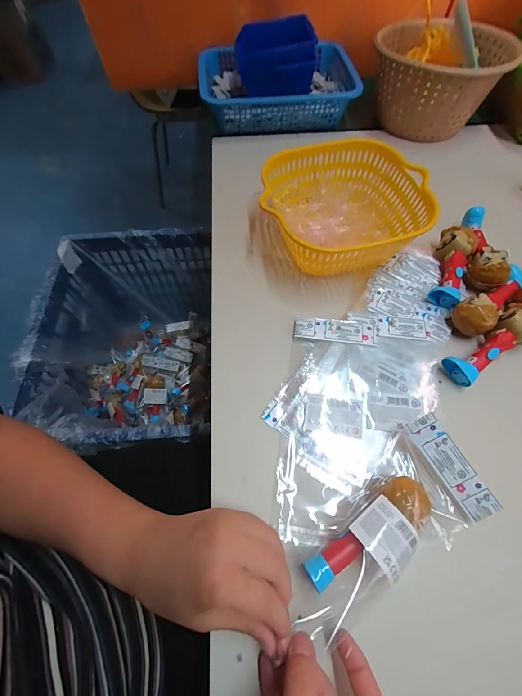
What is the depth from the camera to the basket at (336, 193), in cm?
40.7
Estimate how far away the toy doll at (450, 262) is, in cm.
38.7
